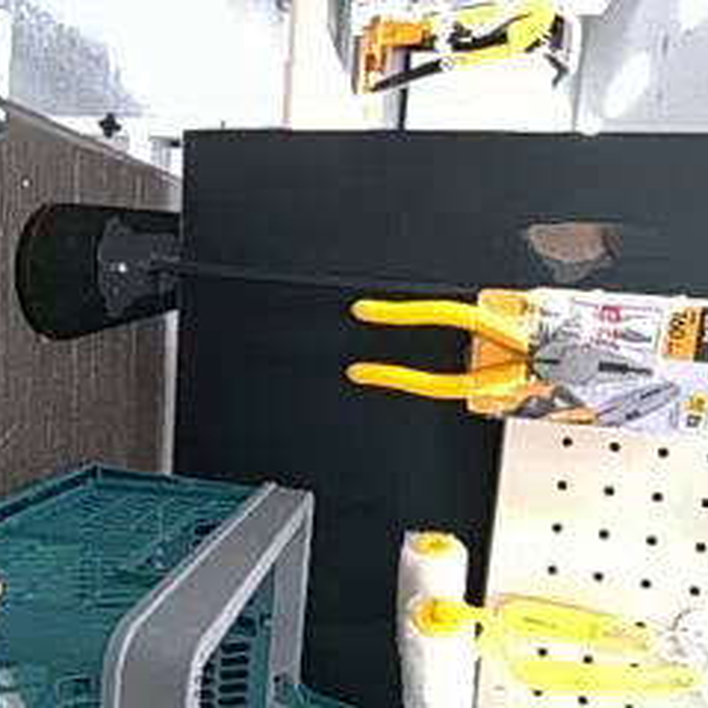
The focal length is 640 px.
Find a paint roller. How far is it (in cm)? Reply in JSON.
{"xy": [438, 650], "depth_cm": 35.0}
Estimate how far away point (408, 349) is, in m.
0.493
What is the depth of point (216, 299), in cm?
52.8
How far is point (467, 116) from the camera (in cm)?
238.2
